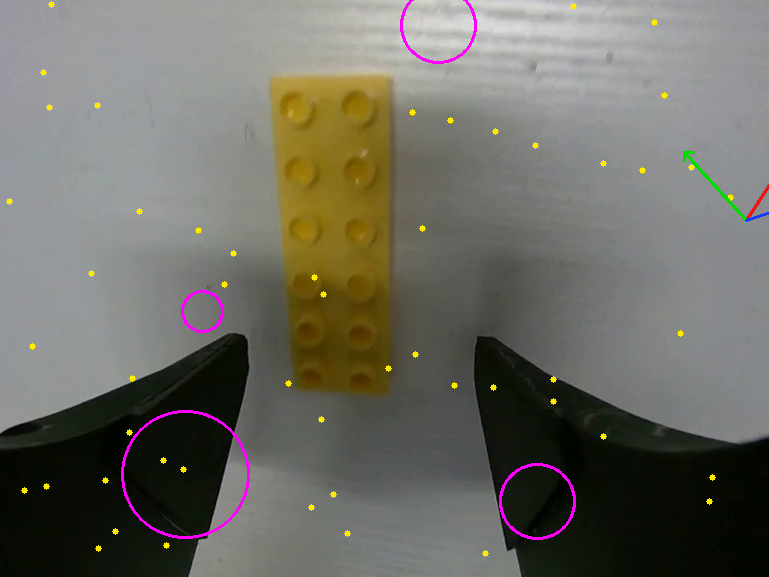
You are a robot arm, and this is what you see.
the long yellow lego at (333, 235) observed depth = 13.6 centimetres
